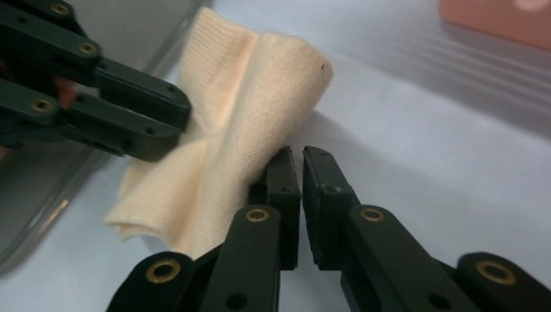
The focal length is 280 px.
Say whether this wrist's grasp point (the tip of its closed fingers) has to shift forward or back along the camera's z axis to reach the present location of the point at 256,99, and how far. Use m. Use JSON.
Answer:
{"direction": "back", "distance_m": 0.028}

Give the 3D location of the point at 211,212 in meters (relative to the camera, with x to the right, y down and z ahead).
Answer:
(-0.020, 0.018, 0.089)

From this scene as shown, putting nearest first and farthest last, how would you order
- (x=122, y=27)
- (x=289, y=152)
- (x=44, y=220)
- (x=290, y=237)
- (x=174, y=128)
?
(x=290, y=237)
(x=289, y=152)
(x=174, y=128)
(x=44, y=220)
(x=122, y=27)

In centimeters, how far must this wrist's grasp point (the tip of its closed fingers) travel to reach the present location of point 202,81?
5.7

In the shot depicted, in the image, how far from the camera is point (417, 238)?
9.6 cm

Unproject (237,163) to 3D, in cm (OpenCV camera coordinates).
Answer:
(-1.1, 0.2, 8.6)

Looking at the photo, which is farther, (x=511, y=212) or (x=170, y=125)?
(x=170, y=125)

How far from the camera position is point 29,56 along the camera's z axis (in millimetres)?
117

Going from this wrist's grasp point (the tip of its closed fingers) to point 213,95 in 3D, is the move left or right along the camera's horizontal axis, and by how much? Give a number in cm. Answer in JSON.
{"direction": "left", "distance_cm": 3.4}

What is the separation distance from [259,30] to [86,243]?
148 millimetres

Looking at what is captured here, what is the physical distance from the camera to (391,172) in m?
0.106

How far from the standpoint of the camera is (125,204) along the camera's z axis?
0.354 feet

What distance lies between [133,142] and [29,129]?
0.033 meters

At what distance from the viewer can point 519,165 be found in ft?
0.300

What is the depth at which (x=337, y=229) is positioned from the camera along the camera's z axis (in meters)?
0.070

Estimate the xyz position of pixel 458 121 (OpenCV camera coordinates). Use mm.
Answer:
(67, -13, 103)

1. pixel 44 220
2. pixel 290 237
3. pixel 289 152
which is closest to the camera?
pixel 290 237

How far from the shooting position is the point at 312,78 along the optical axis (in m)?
0.086

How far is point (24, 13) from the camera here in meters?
0.110

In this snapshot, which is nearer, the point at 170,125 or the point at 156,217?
the point at 156,217

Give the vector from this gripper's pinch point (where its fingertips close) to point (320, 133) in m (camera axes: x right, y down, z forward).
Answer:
(0.011, -0.018, 0.009)

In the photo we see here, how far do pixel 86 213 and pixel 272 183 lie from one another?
0.135m

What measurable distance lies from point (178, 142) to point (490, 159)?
115mm

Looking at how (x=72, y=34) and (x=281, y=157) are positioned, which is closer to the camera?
(x=281, y=157)

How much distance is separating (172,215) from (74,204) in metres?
0.105

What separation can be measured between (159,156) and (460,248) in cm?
11.6

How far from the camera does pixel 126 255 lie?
138mm
